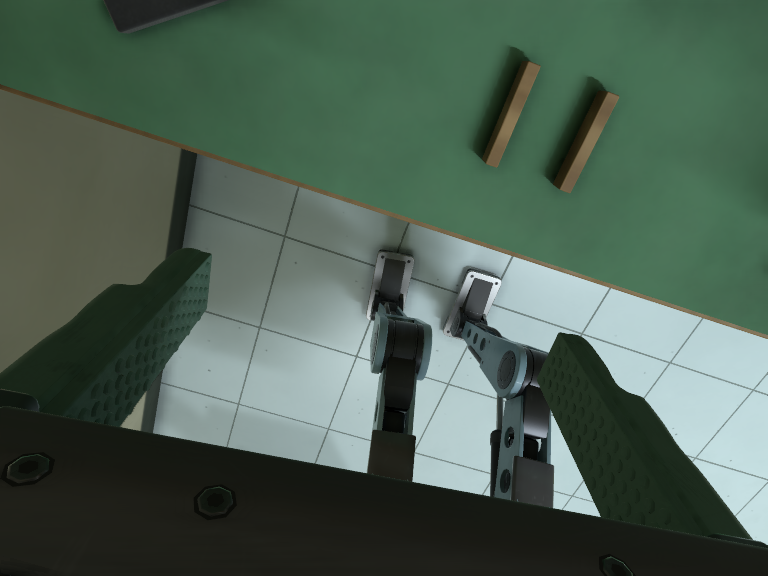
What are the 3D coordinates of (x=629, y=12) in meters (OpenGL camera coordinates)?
(0.138, 0.155, -0.267)

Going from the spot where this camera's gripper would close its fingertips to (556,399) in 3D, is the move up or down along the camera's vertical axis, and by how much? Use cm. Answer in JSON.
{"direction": "down", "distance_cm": 2.4}

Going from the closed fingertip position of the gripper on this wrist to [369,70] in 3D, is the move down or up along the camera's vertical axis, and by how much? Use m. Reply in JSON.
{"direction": "up", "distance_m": 0.139}

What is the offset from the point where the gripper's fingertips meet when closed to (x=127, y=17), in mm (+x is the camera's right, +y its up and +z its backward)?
(-141, 159, -107)

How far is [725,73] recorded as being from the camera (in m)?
0.280

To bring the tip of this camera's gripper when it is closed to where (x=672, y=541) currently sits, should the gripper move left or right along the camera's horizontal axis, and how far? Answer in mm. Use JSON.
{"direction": "right", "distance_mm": 40}

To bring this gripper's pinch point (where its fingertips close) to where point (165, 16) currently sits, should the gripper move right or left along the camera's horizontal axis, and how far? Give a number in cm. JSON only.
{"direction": "left", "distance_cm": 12.0}

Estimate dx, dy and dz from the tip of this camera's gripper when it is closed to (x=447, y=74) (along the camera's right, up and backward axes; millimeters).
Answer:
(38, 137, -129)

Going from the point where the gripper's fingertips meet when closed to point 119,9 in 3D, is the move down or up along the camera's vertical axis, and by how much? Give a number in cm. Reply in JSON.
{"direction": "up", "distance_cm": 16.2}

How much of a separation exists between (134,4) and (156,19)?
0.041 ft

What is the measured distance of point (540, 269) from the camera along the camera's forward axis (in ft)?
3.938

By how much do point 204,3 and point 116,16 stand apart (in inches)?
1.95

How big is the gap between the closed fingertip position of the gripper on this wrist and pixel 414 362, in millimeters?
602

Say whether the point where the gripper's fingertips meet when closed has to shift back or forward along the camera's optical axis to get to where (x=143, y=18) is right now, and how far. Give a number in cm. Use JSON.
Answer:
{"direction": "forward", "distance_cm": 10.8}

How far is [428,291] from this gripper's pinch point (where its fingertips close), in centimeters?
108.4

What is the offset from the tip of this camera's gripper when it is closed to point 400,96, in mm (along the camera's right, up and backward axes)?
(10, 126, -134)

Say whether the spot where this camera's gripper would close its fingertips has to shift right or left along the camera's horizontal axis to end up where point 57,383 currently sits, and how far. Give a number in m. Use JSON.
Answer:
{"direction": "left", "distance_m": 0.056}

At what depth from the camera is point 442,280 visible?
121.6 cm

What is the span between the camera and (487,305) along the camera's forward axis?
121.9 centimetres
